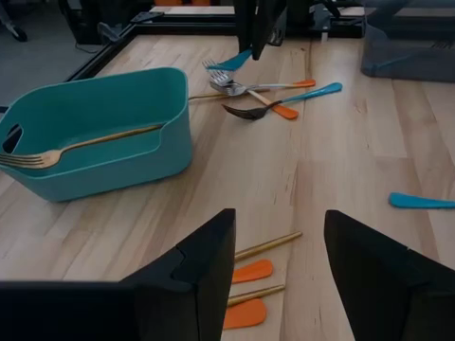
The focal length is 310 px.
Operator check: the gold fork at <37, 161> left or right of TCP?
left
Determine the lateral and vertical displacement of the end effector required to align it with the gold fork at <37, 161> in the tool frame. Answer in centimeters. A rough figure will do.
To line the gripper up with the gold fork at <37, 161> in its own frame, it should move 24 cm left and 4 cm down.
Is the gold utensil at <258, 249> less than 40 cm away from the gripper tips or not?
Yes
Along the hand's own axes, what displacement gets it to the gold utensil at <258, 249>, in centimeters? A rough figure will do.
It's 1 cm left, 11 cm down and 15 cm forward.
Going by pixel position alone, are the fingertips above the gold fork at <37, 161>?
No.
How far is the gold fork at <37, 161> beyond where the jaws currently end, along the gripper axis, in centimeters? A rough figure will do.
Still 21 cm.
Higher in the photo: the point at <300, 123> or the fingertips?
In the photo, the point at <300, 123> appears higher than the fingertips.
